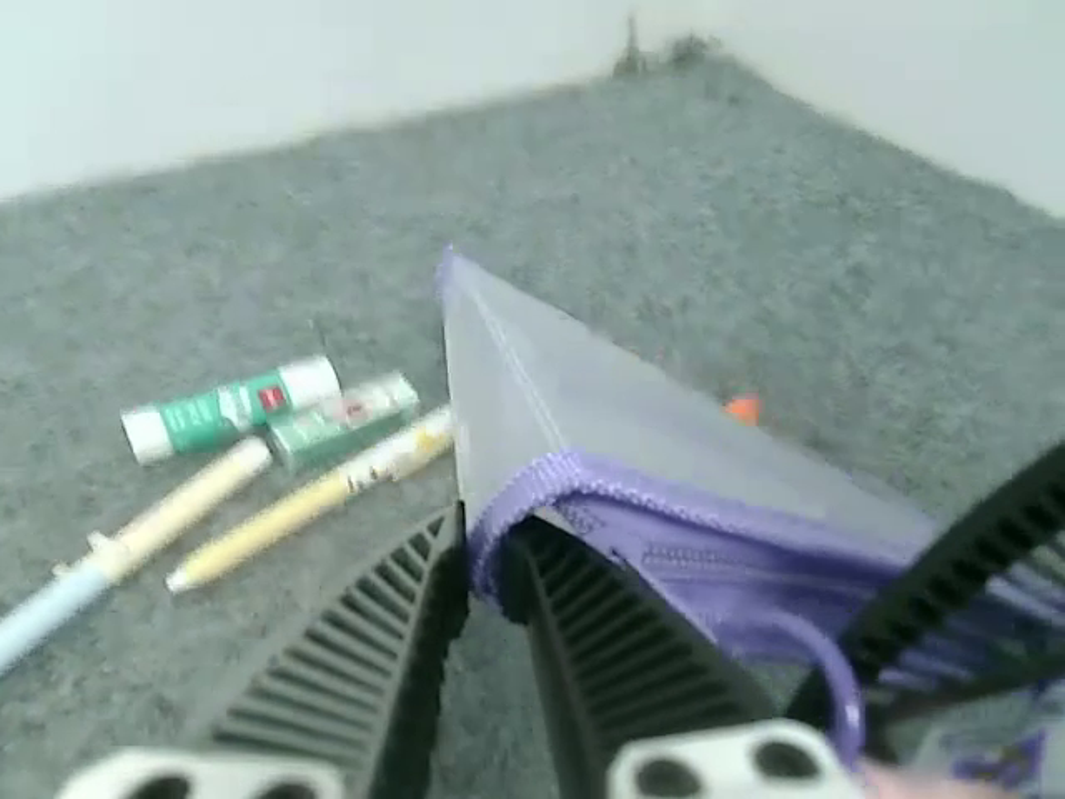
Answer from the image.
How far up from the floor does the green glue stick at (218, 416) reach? About 0.017 m
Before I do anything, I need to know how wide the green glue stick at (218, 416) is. About 0.021 m
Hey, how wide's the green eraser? About 0.024 m
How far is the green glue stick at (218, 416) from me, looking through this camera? About 0.296 m
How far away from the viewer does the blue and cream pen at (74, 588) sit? About 0.239 m
